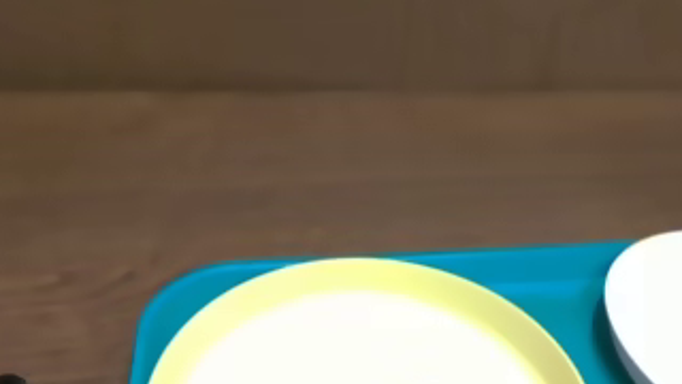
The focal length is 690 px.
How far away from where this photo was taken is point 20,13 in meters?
0.57

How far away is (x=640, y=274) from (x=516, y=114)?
0.821 ft

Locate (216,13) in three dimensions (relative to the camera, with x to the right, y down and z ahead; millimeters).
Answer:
(-104, -150, 585)

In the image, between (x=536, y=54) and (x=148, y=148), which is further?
(x=536, y=54)

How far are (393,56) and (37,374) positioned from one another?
0.41 meters

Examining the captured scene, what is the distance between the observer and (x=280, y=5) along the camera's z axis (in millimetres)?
586

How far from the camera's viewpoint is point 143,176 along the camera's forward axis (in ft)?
1.59

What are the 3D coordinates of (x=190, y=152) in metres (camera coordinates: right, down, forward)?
(-0.110, -0.030, 0.518)

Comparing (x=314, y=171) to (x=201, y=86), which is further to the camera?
(x=201, y=86)

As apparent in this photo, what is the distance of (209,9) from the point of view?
0.58 m

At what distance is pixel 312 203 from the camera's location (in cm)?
46.3

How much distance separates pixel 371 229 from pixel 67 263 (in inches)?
7.07

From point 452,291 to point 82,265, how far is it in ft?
0.68

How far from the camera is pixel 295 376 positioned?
1.054ft

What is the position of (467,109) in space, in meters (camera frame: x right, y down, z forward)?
(0.112, -0.072, 0.604)

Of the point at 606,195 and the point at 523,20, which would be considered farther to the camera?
the point at 523,20

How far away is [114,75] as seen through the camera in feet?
1.99

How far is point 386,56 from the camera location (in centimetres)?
62.1

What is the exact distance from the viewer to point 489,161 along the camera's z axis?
523 millimetres

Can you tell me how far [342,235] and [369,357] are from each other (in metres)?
0.11

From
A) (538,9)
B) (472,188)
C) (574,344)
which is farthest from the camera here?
(538,9)

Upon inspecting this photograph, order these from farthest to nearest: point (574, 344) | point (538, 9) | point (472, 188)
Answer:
point (538, 9), point (472, 188), point (574, 344)

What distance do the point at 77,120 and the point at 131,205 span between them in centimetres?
14.2
